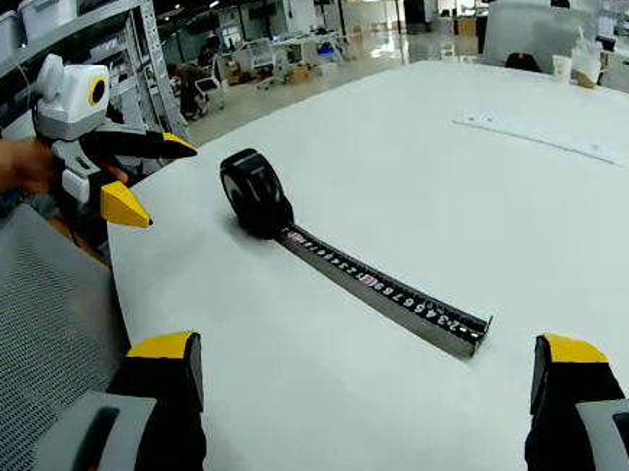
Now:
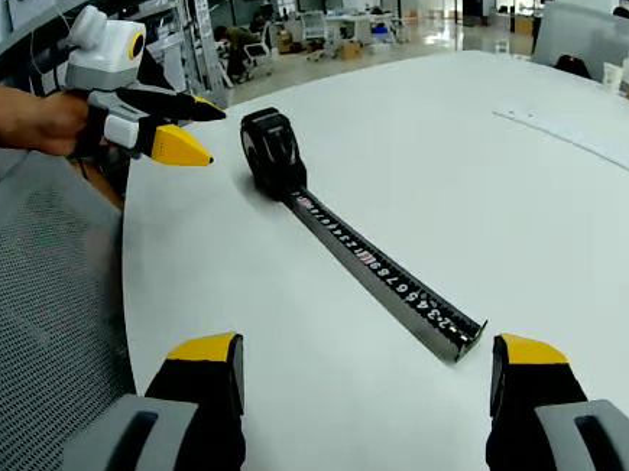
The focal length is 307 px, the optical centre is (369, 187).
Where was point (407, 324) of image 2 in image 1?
[418, 332]
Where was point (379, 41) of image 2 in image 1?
[326, 61]
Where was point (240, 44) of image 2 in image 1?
[191, 80]
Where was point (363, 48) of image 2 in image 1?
[312, 70]
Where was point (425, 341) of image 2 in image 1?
[439, 344]
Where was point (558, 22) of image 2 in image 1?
[504, 21]
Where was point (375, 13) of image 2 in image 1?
[319, 33]
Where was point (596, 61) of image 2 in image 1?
[545, 54]
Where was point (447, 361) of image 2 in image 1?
[463, 358]
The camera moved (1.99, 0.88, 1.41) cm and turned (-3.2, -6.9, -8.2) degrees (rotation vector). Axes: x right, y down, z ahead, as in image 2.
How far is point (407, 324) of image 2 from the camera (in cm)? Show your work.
In image 1: (418, 332)
Lens distortion: too large to triangulate
Depth by eye ≈ 18.3 cm
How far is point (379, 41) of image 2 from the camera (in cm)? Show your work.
In image 1: (326, 61)
Lens distortion: too large to triangulate
Depth by eye ≈ 447.0 cm
